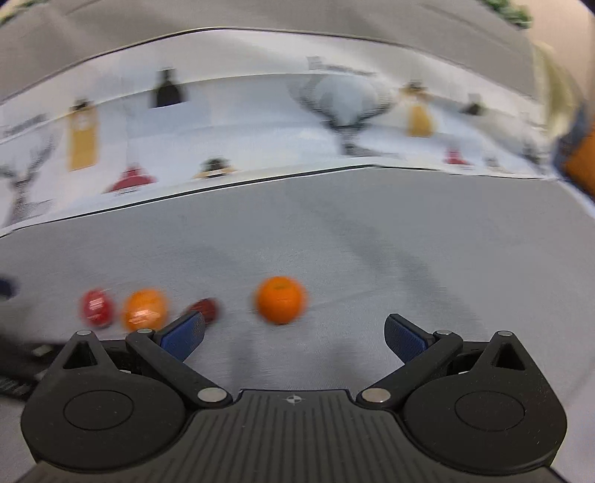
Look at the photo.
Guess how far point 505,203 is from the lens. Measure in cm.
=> 36.1cm.
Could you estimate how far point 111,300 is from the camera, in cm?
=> 20.1cm.
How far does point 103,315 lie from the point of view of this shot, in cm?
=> 17.7cm.
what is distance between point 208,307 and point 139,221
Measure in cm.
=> 17.1cm.
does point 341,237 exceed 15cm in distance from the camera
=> Yes.
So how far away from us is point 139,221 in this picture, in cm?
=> 29.0cm.
